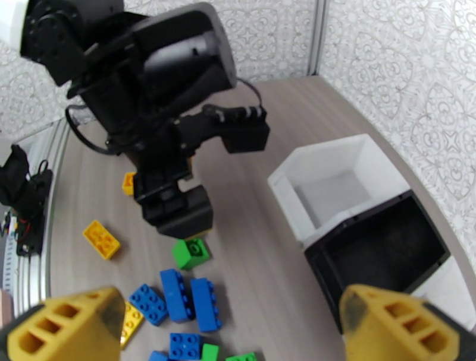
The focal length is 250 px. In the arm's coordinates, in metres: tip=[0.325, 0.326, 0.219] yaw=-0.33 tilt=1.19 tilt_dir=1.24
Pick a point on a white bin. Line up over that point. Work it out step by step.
White bin: pixel (333, 190)
Going straight down, the gripper lands at: (239, 340)
Offset right in the image ≈ 0.157 m
Offset up in the image ≈ 0.221 m
Image right, in the arm's axes = (cos(yaw), sin(yaw)) = (cos(-0.33), sin(-0.33)) = (0.946, -0.324)
Image up, in the arm's axes = (-sin(yaw), cos(yaw)) = (0.324, 0.946)
Move = offset right × image right + offset up × image up = 0.157 × (0.946, -0.324) + 0.221 × (0.324, 0.946) = (0.220, 0.158) m
Goal = tip + move = (0.325, 0.326) + (0.220, 0.158) = (0.545, 0.484) m
Length of the move = √(0.220² + 0.158²) = 0.271 m
Lined up before moving (within 0.02 m)? 0.271 ≥ 0.02, so no
